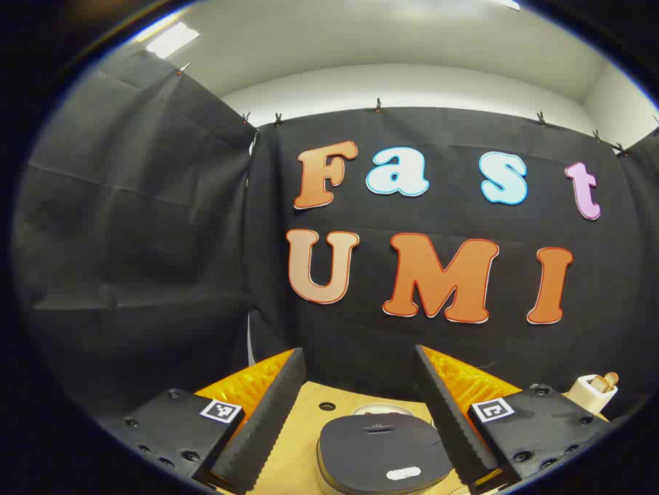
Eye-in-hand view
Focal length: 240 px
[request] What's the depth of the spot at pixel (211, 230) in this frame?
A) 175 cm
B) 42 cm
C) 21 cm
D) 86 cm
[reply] D)
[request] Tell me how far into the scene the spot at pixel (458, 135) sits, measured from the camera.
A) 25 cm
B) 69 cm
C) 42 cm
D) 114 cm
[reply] B)
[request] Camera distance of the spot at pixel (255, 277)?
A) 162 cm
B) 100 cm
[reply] B)
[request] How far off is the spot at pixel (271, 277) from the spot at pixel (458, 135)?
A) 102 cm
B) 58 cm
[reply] A)
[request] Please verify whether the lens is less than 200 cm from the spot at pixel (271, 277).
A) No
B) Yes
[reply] B)
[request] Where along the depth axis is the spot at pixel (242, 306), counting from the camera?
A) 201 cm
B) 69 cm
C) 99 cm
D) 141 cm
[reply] C)
